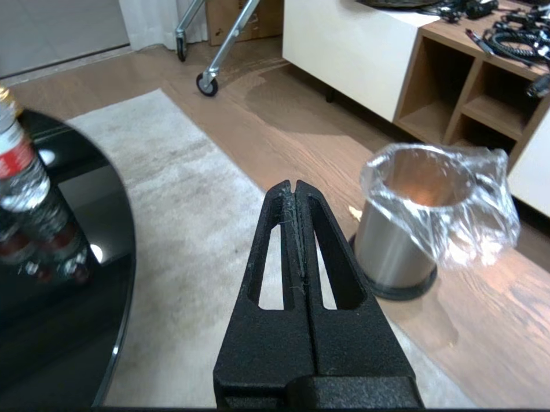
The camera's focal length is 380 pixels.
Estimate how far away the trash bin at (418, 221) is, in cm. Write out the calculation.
Physical size ≈ 29.9 cm
Edge pixels: (361, 219), (518, 227)
Size in the image = √((518 - 361)² + (227 - 219)²) = 157 px
Distance = focal length × physical size / size in the image = 380 × 29.9 / 157 = 72.4 cm
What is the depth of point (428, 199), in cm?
87.5
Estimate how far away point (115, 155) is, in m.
1.287
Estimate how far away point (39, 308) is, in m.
0.397
